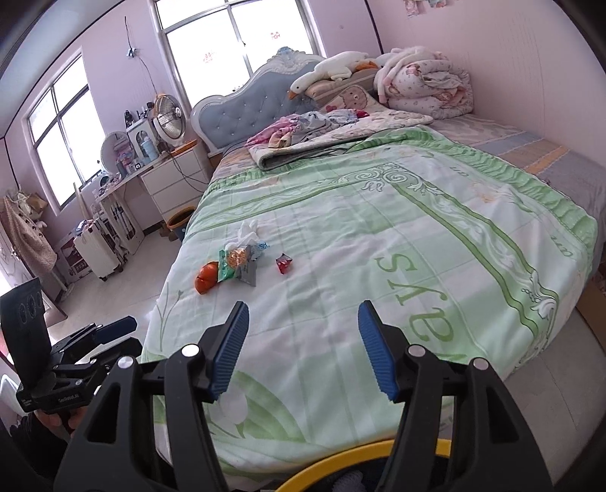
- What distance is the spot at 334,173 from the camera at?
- about 70.2 centimetres
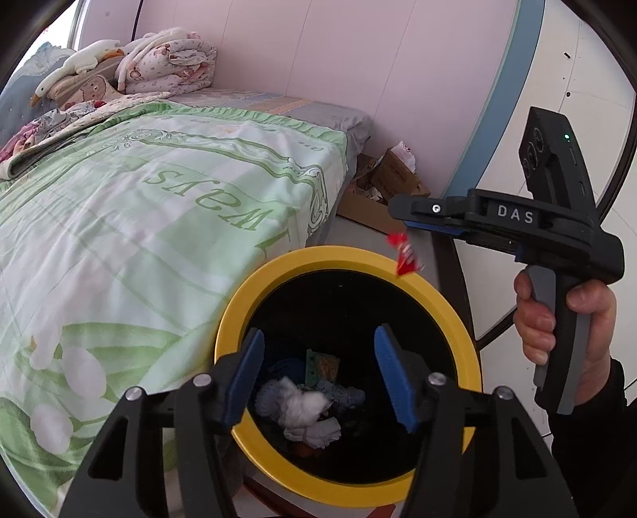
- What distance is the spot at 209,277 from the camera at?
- about 21.9 centimetres
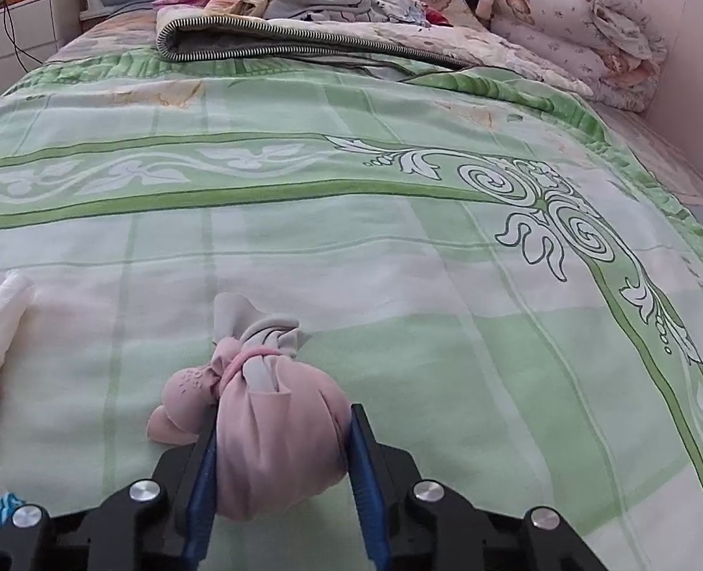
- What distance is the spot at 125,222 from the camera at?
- about 20.3 centimetres
